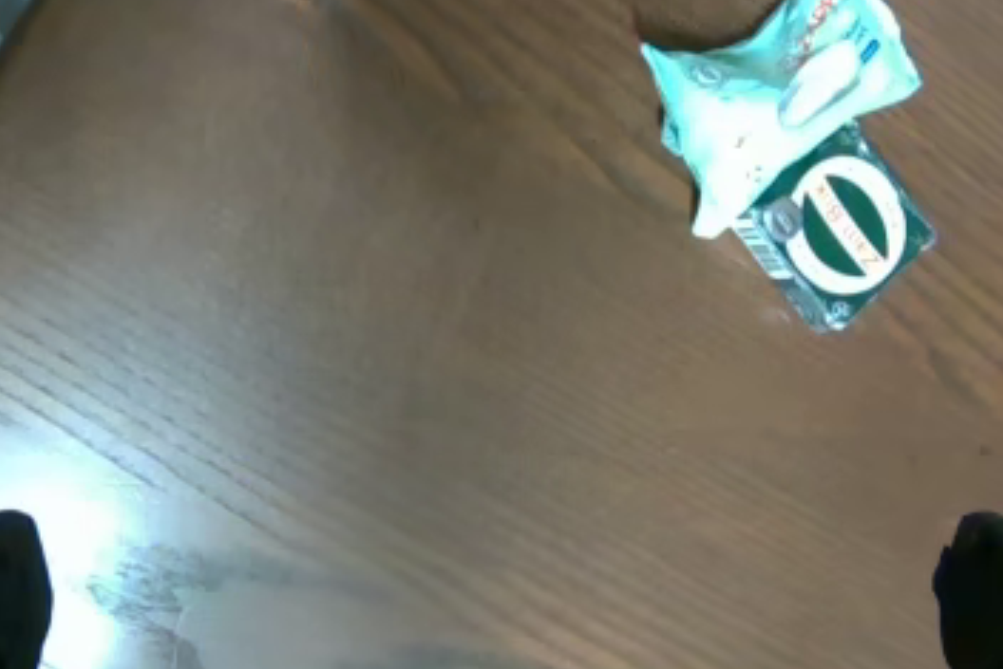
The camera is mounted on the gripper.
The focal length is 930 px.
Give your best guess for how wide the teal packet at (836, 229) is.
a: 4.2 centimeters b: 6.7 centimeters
b: 6.7 centimeters

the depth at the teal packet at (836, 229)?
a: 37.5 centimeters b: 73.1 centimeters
a: 37.5 centimeters

